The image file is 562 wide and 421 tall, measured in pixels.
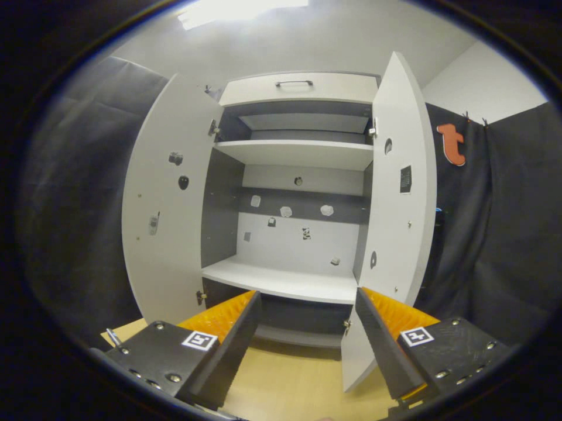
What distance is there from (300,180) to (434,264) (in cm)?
80.2

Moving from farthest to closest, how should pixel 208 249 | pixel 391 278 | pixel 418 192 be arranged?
pixel 208 249
pixel 391 278
pixel 418 192

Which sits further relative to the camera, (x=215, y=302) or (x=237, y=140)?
(x=237, y=140)

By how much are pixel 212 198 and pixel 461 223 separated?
1107 mm

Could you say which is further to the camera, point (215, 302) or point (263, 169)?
point (263, 169)

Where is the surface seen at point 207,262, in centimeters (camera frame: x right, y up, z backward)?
(-24.4, -18.9, -55.9)

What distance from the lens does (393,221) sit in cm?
25.6

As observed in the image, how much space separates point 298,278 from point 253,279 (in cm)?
15.7

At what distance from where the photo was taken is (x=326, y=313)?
59.4 centimetres

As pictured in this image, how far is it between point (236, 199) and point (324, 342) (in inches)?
26.27

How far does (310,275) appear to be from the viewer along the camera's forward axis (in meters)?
0.634

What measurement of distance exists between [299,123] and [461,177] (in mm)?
841

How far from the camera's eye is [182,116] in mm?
338

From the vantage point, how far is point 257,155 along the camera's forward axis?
0.591 m

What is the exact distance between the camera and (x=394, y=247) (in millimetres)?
235

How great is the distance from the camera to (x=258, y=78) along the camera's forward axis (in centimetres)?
47.4

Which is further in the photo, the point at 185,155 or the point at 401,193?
the point at 185,155

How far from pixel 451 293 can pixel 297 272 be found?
91.6 centimetres

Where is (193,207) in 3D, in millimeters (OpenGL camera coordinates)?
(-234, 11, -461)

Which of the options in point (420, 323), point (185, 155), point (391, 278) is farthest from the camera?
point (185, 155)

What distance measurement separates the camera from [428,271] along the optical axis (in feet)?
2.190

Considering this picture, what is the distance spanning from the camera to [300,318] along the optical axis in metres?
0.563

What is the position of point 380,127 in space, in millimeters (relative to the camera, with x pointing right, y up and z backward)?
(216, 216, -342)
